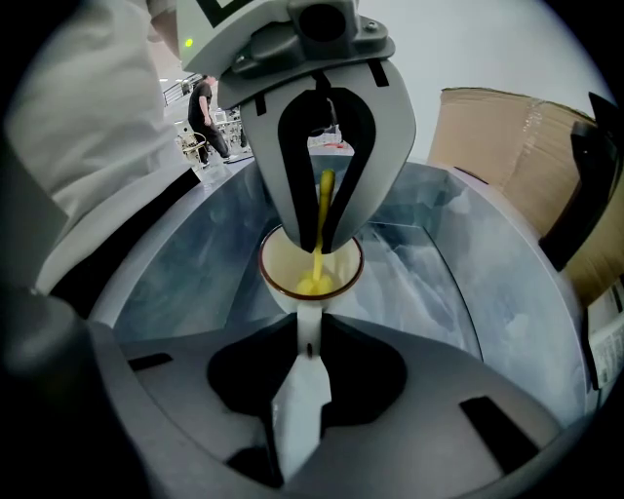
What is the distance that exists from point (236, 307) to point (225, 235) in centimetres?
9.2

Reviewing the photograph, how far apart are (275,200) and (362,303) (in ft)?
0.535

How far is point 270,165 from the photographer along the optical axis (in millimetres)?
77

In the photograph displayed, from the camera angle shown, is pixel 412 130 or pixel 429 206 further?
pixel 429 206

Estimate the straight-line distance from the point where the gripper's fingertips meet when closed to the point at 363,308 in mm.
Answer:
102

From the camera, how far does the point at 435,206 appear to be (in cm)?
23.7

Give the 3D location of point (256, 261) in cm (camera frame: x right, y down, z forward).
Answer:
(-8.5, 2.4, 21.8)

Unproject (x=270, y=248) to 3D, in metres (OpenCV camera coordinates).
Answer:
(-0.035, 0.002, 0.122)

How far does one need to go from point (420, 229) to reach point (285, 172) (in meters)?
0.324

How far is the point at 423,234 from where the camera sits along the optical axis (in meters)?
0.267

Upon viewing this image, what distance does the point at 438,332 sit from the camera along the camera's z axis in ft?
0.460

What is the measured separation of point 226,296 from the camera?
0.524ft

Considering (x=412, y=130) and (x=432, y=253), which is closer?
(x=412, y=130)

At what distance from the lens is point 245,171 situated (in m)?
0.186

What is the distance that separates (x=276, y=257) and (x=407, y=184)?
25.2 centimetres

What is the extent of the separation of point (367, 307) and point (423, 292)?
0.096 meters

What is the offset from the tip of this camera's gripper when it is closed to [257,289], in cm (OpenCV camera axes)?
(-6.6, 0.6, 8.2)

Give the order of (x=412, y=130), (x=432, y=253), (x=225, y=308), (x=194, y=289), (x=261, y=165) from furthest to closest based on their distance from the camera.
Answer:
(x=432, y=253) > (x=225, y=308) > (x=194, y=289) > (x=261, y=165) > (x=412, y=130)

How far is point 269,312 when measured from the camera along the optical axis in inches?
6.64

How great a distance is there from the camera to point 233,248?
175mm

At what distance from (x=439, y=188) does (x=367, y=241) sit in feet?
0.583

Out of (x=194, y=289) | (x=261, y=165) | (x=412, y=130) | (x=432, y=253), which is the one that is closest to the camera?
(x=412, y=130)

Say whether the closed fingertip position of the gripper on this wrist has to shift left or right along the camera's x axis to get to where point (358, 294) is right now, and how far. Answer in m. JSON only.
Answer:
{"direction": "right", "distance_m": 0.069}

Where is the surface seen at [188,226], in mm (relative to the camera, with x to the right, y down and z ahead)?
(-104, -17, 102)

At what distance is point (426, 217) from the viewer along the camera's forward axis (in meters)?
0.264

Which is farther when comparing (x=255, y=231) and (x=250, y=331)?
(x=255, y=231)

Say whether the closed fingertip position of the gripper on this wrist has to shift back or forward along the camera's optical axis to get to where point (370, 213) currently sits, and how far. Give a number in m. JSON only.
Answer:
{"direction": "back", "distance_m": 0.032}
